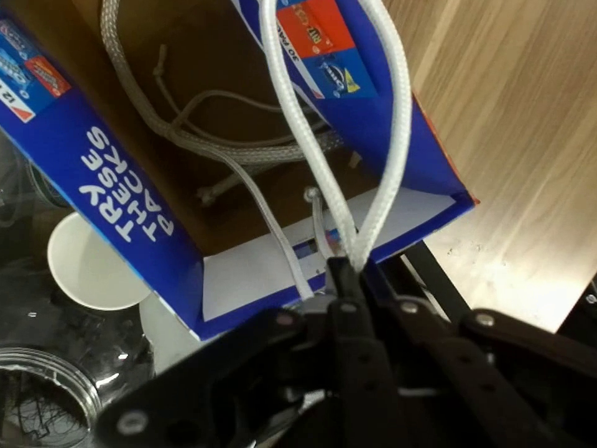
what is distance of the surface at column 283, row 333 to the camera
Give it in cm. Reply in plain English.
Measured from the camera, the surface at column 283, row 333 is 11.4 centimeters away.
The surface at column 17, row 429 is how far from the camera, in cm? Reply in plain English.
The surface at column 17, row 429 appears at a camera distance of 34.1 centimeters.
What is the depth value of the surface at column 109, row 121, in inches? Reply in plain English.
Along the camera's viewing axis, the surface at column 109, row 121 is 11.5 inches out.
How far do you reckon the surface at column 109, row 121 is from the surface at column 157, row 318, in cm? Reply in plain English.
The distance of the surface at column 109, row 121 from the surface at column 157, row 318 is about 15.3 centimeters.
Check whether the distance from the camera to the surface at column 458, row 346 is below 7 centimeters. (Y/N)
N
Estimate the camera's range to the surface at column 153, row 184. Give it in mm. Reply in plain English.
The surface at column 153, row 184 has a depth from the camera of 303 millimeters.
